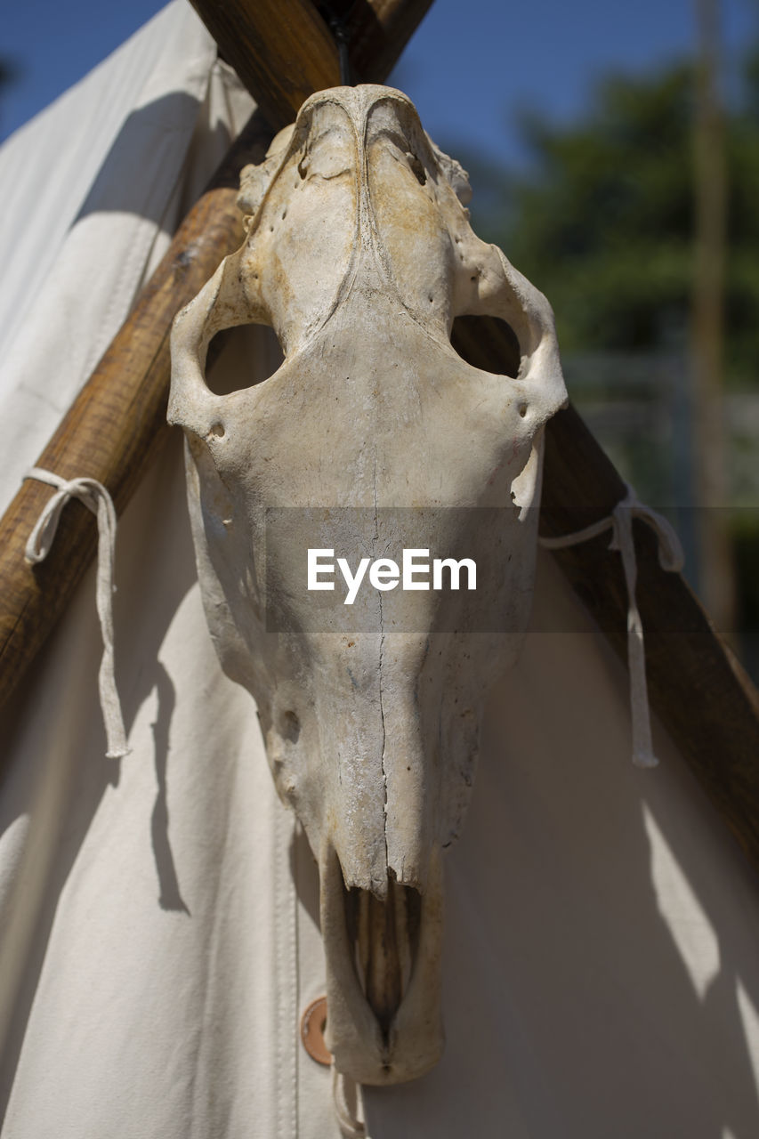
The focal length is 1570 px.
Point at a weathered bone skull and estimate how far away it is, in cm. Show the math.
Position in the image: (394, 463)
Edges: (360, 86), (381, 1078)
Span in the image = √((381 - 360)² + (1078 - 86)²) = 992 px
True span ≈ 49.5 cm
Depth = focal length · true span / span in the image = 1570 · 49.5 / 992 = 78.3 cm
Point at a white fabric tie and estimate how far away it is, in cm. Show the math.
Position in the image: (104, 581)
Edges: (63, 479), (125, 755)
Span in the image = √((125 - 63)² + (755 - 479)²) = 283 px
True span ≈ 15.9 cm
Depth = focal length · true span / span in the image = 1570 · 15.9 / 283 = 88.2 cm
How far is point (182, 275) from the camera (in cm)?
93.9
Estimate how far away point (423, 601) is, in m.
0.750
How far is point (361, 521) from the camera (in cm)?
75.4
